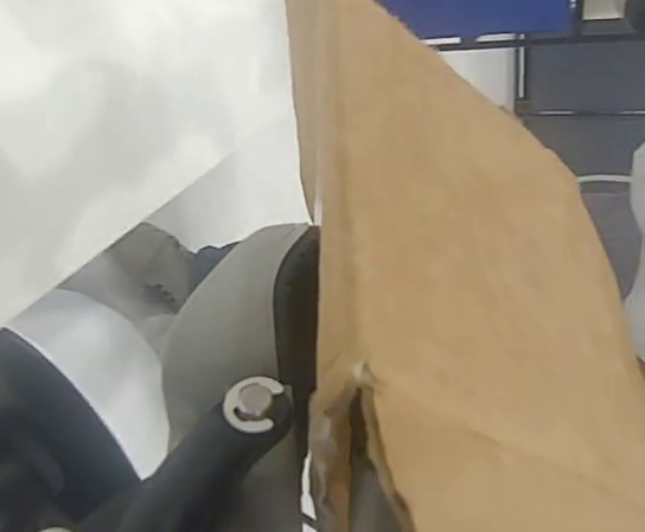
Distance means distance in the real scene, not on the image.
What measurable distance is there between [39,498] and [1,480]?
58mm

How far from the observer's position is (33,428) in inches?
27.81

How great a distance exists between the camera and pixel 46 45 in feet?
0.881

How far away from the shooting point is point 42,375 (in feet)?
2.174

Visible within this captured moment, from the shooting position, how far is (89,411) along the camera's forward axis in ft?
2.210

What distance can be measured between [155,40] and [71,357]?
465mm

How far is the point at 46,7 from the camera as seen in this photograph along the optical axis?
10.47 inches

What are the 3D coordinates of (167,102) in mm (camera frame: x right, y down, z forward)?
(-94, -99, 346)

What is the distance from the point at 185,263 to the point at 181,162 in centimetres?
84.2

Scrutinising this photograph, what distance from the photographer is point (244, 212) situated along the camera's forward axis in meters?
1.533

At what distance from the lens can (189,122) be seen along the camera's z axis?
1.197ft

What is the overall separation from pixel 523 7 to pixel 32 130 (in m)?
0.514

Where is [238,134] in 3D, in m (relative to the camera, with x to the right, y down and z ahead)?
(-0.060, -0.094, 0.412)

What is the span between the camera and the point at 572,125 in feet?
14.281

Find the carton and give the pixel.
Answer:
[492, 416]
